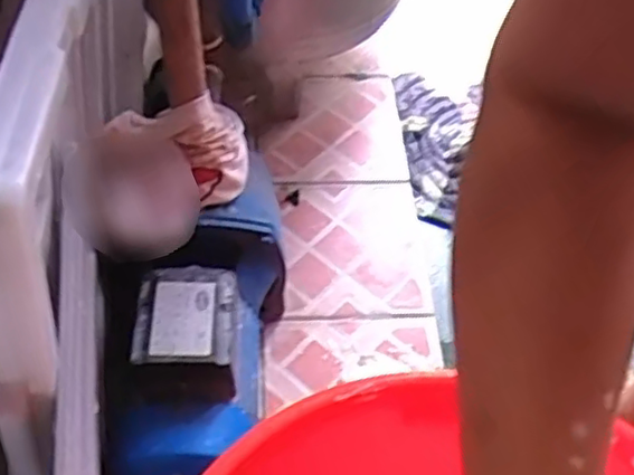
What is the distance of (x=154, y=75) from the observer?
1.033 m

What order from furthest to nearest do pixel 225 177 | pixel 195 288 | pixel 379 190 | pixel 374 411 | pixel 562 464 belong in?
pixel 379 190
pixel 225 177
pixel 195 288
pixel 374 411
pixel 562 464

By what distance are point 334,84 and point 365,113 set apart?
0.228ft

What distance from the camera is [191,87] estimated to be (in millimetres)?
1094

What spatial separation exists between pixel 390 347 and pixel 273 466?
0.418 m

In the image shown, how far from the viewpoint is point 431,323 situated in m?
0.866

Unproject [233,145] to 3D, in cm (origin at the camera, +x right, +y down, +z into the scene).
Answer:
(-8.1, -8.8, 71.4)

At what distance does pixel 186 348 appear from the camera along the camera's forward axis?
0.599m

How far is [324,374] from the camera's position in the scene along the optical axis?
0.819 m

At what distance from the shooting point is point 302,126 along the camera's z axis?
104.8 cm

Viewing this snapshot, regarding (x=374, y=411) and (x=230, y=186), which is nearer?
(x=374, y=411)

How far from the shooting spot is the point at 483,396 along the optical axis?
1.043ft

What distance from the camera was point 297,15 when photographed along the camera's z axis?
2.860ft

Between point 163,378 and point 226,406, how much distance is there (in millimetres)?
59

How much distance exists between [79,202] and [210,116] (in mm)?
142

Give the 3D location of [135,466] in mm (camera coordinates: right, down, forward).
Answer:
(-145, 183, 590)

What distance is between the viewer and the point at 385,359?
0.822 metres

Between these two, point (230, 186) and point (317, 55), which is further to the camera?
point (317, 55)

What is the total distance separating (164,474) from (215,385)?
3.17 inches

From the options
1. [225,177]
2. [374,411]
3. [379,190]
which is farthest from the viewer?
[379,190]

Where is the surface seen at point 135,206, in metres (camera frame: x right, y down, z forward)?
(-0.164, -0.028, 0.667)

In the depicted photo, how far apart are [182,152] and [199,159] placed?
0.019 m
